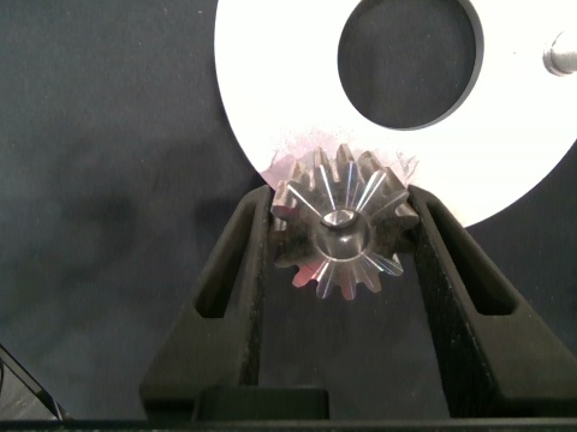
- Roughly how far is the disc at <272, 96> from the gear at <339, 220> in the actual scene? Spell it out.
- six centimetres
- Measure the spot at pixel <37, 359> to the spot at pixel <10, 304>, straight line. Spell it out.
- three centimetres
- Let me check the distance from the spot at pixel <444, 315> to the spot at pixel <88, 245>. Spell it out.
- sixteen centimetres
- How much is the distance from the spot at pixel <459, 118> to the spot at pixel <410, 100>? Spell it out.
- two centimetres
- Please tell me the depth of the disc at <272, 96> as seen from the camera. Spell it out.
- fifteen centimetres
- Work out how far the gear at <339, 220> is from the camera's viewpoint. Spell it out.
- eleven centimetres
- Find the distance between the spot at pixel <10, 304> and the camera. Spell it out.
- nineteen centimetres
